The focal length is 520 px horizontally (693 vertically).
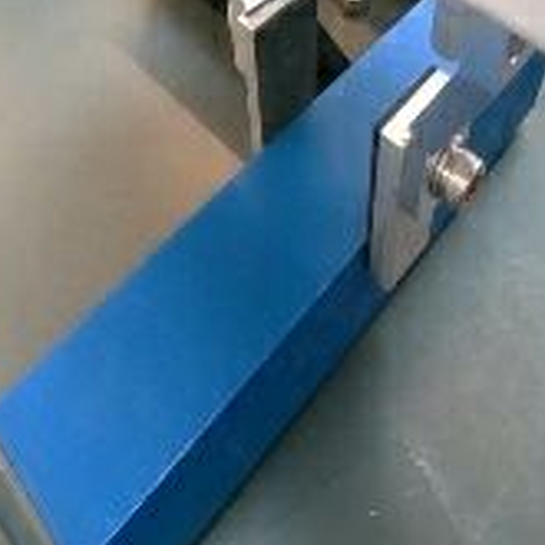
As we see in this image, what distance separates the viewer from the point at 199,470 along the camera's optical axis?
122mm

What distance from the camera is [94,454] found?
114mm

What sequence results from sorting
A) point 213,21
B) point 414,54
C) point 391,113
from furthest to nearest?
point 213,21
point 414,54
point 391,113

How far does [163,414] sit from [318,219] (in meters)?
0.055

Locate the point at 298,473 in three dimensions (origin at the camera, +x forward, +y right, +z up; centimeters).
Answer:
(14.8, 0.8, -4.4)

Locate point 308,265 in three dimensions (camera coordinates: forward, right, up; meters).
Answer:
(0.132, 0.010, 0.001)

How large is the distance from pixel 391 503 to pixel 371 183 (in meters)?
0.069

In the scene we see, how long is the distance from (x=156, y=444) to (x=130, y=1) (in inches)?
7.77

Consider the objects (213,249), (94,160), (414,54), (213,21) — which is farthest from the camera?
(213,21)

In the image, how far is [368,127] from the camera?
155 millimetres

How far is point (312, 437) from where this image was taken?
153 millimetres

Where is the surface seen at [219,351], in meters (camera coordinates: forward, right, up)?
(0.123, -0.012, -0.014)

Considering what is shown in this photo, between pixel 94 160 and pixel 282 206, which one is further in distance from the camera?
pixel 94 160

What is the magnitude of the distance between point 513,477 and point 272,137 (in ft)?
0.342

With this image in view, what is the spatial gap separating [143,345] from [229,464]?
0.104ft

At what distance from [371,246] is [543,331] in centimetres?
7.2

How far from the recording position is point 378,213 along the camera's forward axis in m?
0.127

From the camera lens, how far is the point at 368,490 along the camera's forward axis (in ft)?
0.476

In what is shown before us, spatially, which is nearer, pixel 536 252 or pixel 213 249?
pixel 213 249

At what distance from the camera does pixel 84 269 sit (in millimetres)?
187

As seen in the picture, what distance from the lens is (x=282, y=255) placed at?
0.134 m

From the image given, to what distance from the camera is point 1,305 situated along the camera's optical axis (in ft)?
0.595

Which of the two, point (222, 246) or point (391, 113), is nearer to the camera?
point (391, 113)
